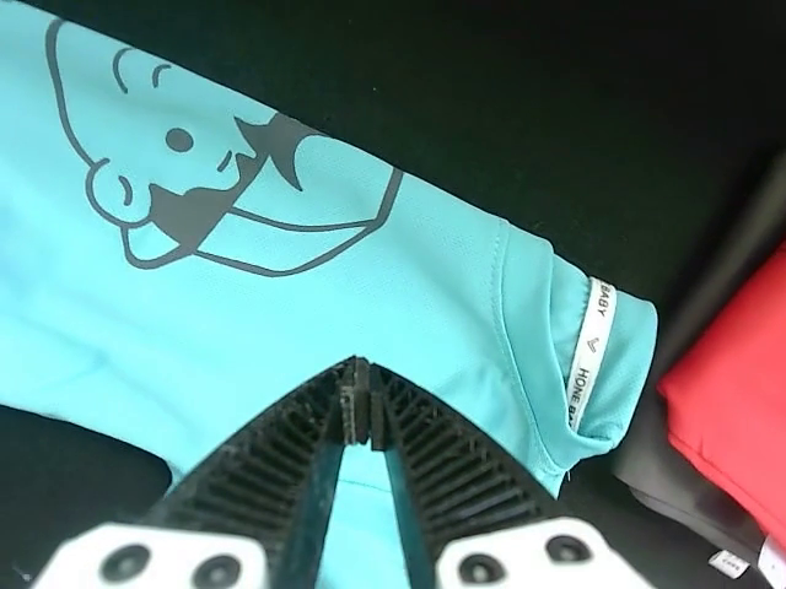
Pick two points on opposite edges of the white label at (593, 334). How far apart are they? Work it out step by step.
Actual span ≈ 6.0 cm
Endpoints: (573, 429), (605, 283)
Span in pixels = √((605 - 573)² + (429 - 283)²) = 149 px
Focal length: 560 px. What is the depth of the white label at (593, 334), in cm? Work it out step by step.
Depth = focal length · actual span / span in pixels = 560 · 6.0 / 149 = 22.6 cm
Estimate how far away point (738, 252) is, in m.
0.24
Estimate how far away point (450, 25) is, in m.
0.23
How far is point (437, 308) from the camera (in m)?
0.23
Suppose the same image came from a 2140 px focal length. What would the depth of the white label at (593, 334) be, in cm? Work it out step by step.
Depth = focal length · actual span / span in pixels = 2140 · 6.0 / 149 = 86.2 cm
